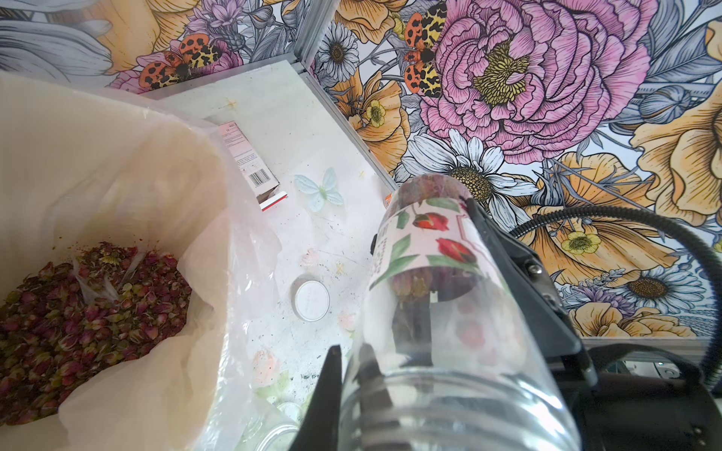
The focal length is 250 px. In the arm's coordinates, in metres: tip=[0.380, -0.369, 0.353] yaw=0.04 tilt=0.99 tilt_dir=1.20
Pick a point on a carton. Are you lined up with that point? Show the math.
Carton: at (249, 163)
Spot straight below the gripper: (229, 341)
Error right in the picture: about -0.019 m (as if seen from straight overhead; perspective puts the point's pixel right of the landing spot)
Error up in the picture: about 0.260 m
Picture right, in the arm's axes = (cos(yaw), sin(yaw)) = (cos(0.04), sin(0.04)) = (0.999, 0.040)
Picture up, in the arm's axes = (-sin(yaw), cos(yaw)) = (-0.040, 0.999)
Move = error right * picture right + error up * picture up = -0.019 * (0.999, 0.040) + 0.260 * (-0.040, 0.999) = (-0.029, 0.259) m
New position = tip + move = (0.380, -0.369) + (-0.029, 0.259) = (0.351, -0.110) m
Distance to move = sqrt((-0.029)^2 + 0.259^2) = 0.261 m
Lined up (within 0.02 m)? 0.261 >= 0.02, so no
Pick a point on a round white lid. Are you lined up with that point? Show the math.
Round white lid: at (311, 301)
Spot straight below the gripper: (229, 341)
Error right in the picture: about 0.123 m
Error up in the picture: about 0.059 m
Picture right, in the arm's axes = (cos(yaw), sin(yaw)) = (cos(0.04), sin(0.04)) = (0.999, 0.040)
Picture up, in the arm's axes = (-sin(yaw), cos(yaw)) = (-0.040, 0.999)
Move = error right * picture right + error up * picture up = 0.123 * (0.999, 0.040) + 0.059 * (-0.040, 0.999) = (0.121, 0.064) m
New position = tip + move = (0.380, -0.369) + (0.121, 0.064) = (0.501, -0.305) m
Distance to move = sqrt(0.121^2 + 0.064^2) = 0.137 m
Lined up (within 0.02 m)? 0.137 >= 0.02, so no
